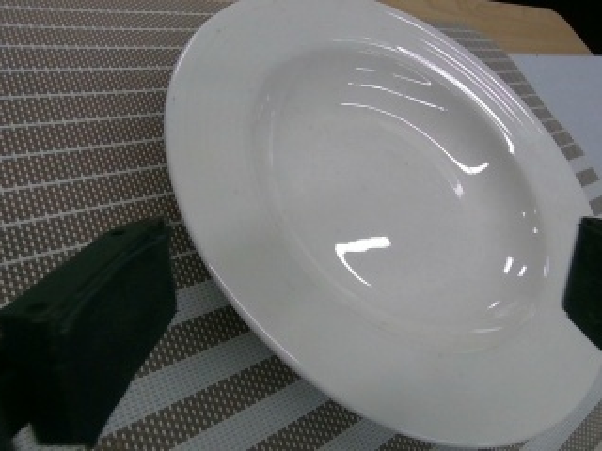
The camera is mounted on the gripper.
Question: How far is the point at (68,226) located from the white deep plate near (377,188)?
Answer: As the crow flies, the point at (68,226) to the white deep plate near (377,188) is 12.9 centimeters.

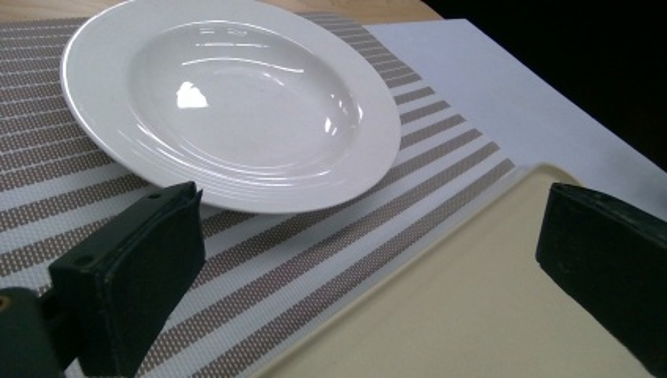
Question: How far is the white deep plate near (228,95) located from the point at (164,62)?
Answer: As the crow flies, the white deep plate near (228,95) to the point at (164,62) is 4.7 centimeters.

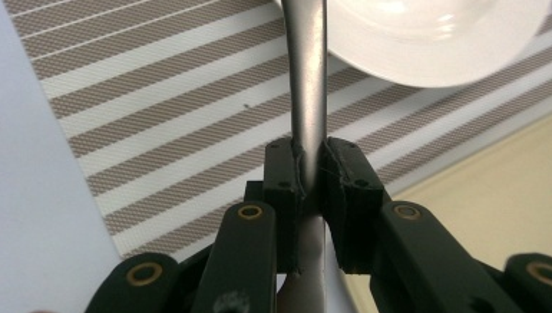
Question: How far is the white plate near (433,32) located from the point at (122,188)?
Answer: As the crow flies, the white plate near (433,32) to the point at (122,188) is 21.4 centimeters.

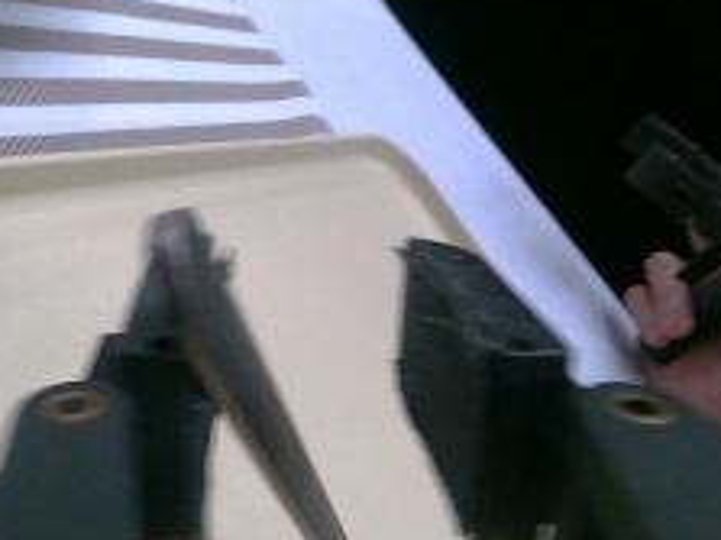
Question: How far is the point at (625,324) located from the point at (53,27)?
Answer: As the crow flies, the point at (625,324) to the point at (53,27) is 44.1 centimeters.

